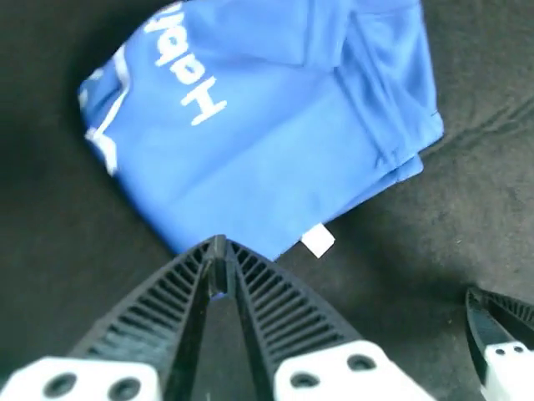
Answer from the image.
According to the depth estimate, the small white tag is 0.23 m from the camera.
